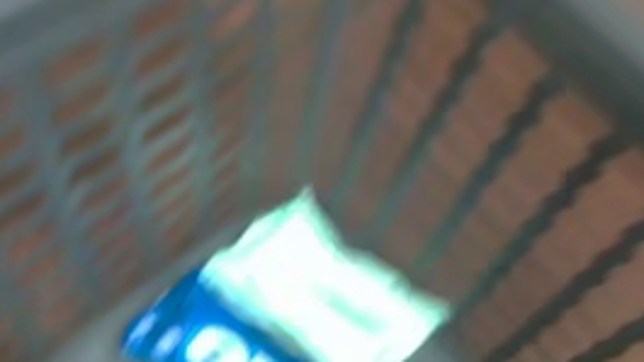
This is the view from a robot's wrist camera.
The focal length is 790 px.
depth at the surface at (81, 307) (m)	0.434
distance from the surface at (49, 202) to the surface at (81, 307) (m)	0.099
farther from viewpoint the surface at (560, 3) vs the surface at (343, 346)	surface at (343, 346)
